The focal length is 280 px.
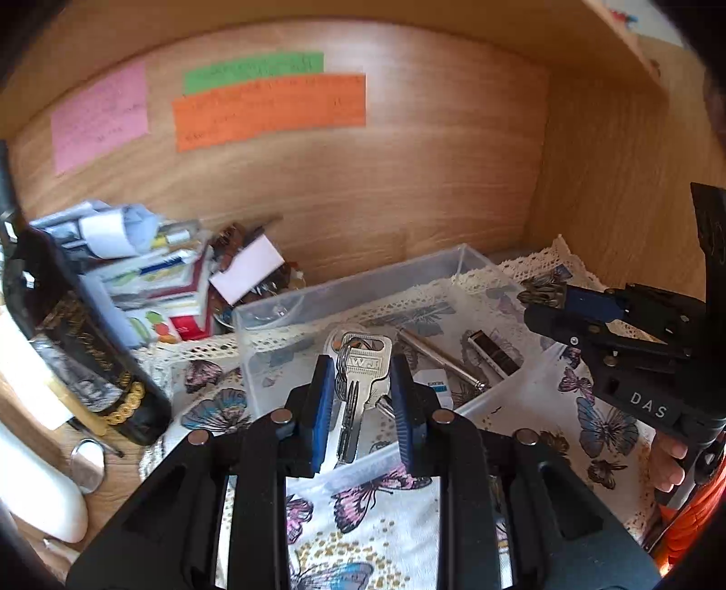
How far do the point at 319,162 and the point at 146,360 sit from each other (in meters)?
0.27

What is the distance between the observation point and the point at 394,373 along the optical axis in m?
0.11

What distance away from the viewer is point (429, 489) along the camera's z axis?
0.554 ft

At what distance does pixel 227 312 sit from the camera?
0.840ft

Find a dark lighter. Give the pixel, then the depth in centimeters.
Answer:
(492,356), 25.6 centimeters

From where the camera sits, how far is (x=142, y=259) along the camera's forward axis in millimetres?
183

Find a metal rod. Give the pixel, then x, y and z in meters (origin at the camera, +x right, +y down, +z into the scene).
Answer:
(436, 354), at (0.073, 0.061, 0.267)

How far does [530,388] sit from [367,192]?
287mm

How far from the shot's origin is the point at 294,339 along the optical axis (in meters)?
0.28

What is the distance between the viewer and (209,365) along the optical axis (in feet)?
0.77

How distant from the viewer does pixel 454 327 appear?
0.30 meters

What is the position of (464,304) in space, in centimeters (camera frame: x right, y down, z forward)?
(12.6, 1.3, 33.1)

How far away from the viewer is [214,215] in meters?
0.27

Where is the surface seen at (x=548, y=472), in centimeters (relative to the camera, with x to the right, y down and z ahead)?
(5.0, 4.8, 5.1)

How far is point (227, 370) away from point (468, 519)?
0.838 ft

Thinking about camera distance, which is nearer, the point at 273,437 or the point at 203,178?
the point at 273,437

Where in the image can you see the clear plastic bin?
(272, 313)

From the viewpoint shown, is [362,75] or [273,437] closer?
[273,437]

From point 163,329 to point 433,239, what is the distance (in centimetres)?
36.5
